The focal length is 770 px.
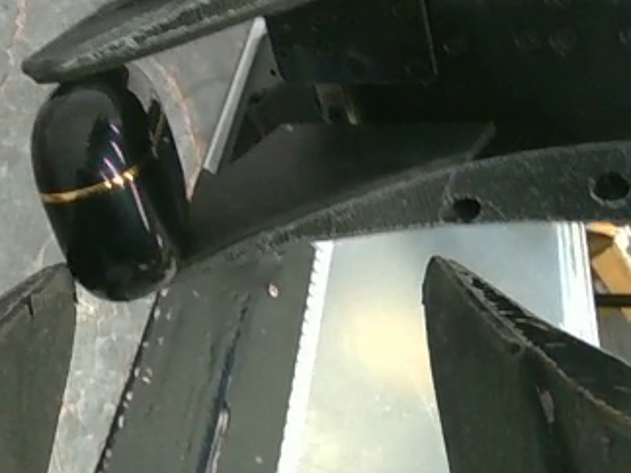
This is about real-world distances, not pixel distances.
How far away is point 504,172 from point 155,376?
29.6 cm

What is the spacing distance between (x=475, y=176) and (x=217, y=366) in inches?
12.35

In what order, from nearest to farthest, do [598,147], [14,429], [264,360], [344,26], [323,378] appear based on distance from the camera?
[14,429] → [598,147] → [344,26] → [264,360] → [323,378]

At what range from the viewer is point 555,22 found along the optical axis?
0.170 metres

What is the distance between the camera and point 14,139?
403 mm

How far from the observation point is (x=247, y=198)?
0.185 m

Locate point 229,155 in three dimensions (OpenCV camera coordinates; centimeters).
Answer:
(-6.0, -5.7, 52.8)

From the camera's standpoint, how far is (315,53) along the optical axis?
0.676 feet

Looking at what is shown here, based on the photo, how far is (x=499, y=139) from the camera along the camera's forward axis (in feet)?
0.594

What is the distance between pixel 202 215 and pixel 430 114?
6.5 cm

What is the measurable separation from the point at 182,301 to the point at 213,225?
28.9 centimetres

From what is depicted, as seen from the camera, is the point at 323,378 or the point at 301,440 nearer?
the point at 301,440

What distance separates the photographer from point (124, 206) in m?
0.139

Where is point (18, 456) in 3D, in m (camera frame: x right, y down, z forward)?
(-0.044, 0.033, 0.114)

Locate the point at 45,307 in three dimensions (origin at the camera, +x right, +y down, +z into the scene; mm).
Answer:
(-45, 12, 126)

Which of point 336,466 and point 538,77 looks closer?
point 538,77

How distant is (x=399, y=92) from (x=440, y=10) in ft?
0.088

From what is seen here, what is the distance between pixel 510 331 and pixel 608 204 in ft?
0.252

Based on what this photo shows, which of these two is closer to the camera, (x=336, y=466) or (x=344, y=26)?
(x=344, y=26)

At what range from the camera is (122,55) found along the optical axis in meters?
0.145

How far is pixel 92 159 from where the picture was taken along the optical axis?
0.441ft

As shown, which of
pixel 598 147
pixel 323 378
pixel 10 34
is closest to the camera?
pixel 598 147

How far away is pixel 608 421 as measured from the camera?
79mm
